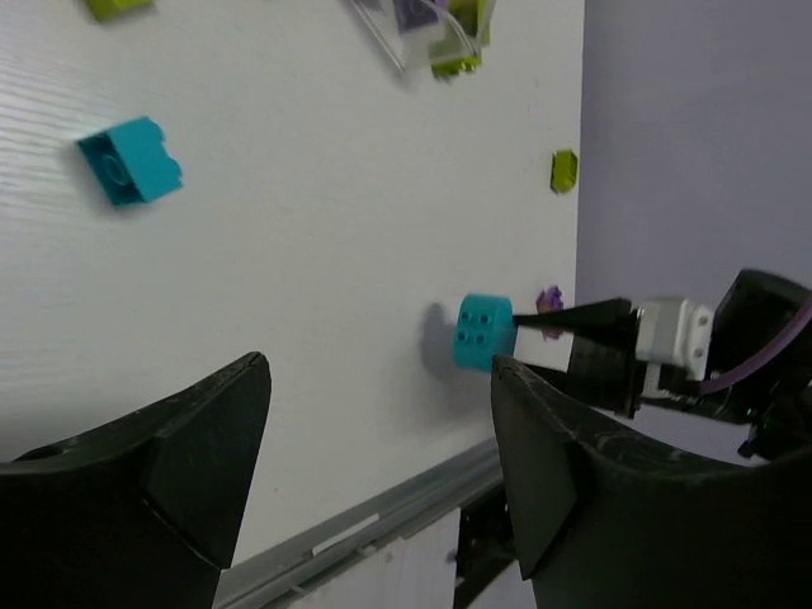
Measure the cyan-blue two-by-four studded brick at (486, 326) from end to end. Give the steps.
Physical size: about 6.1 cm
Edge pixels: (480, 371), (491, 296)
Size in pixels = sqrt((491 - 480)^2 + (371 - 296)^2) = 76 px
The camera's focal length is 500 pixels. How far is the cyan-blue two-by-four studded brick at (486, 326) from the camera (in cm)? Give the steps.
Distance from the camera = focal length * physical size / size in pixels = 500 * 6.1 / 76 = 40.1 cm
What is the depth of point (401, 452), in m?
0.41
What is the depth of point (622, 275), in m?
0.75
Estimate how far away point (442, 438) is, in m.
0.46
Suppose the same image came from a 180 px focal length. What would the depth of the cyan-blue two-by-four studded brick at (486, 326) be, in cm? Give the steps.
Distance from the camera = focal length * physical size / size in pixels = 180 * 6.1 / 76 = 14.4 cm
